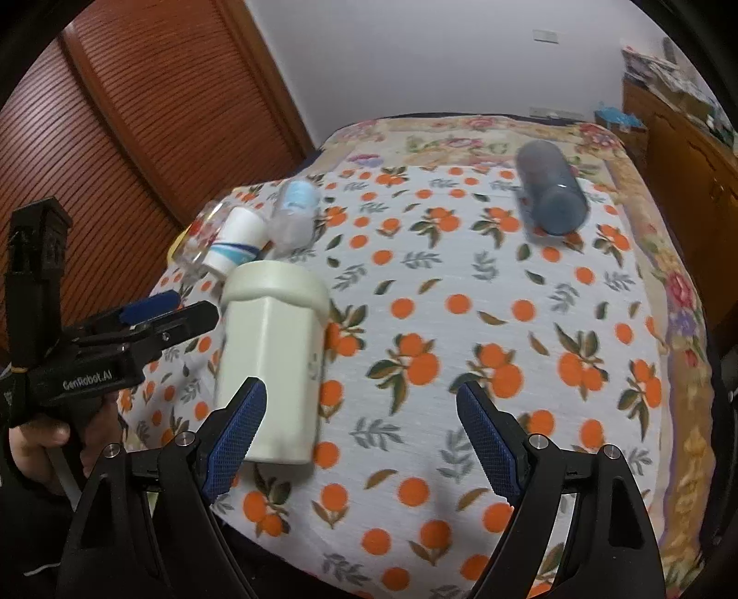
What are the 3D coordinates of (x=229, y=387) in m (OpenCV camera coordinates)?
(-0.085, 0.053, 0.162)

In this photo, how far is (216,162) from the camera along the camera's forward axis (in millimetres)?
863

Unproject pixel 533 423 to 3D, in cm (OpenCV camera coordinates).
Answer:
(11.8, 8.1, 15.7)

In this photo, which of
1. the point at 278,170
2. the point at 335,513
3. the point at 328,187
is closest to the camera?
the point at 335,513

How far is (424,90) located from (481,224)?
1.95 metres

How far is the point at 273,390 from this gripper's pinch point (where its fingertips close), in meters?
0.07

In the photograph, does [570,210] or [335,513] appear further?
[570,210]

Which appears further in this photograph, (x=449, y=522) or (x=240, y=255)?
(x=240, y=255)

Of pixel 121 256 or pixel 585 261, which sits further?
pixel 121 256

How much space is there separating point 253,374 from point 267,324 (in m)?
0.03

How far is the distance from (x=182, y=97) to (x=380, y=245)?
0.99 meters

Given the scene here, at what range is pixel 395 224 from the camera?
1.014ft

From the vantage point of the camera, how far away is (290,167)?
1.24 m

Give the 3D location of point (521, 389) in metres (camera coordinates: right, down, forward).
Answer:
(0.114, 0.060, 0.174)

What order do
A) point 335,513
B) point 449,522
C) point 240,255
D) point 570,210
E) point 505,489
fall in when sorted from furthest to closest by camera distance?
point 240,255 > point 570,210 > point 335,513 > point 449,522 > point 505,489

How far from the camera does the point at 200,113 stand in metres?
0.74

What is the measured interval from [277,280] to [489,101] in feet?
6.93

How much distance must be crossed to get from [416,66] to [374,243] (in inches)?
77.12

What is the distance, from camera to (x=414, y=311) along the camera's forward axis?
23.8 cm

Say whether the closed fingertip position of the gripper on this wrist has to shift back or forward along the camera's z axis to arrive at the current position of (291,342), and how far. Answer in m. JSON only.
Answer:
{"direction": "forward", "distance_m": 0.053}

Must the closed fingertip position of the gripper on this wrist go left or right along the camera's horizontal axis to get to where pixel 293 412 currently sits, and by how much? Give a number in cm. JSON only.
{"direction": "left", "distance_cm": 4.4}

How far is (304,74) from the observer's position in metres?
1.64

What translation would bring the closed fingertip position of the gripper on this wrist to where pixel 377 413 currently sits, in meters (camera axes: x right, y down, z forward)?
(0.010, 0.042, 0.068)

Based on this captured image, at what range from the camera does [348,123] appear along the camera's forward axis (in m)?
1.98

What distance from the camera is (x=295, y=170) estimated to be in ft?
3.53

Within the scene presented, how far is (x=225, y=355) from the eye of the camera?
171 millimetres

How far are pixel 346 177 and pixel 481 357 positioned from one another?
1.095ft
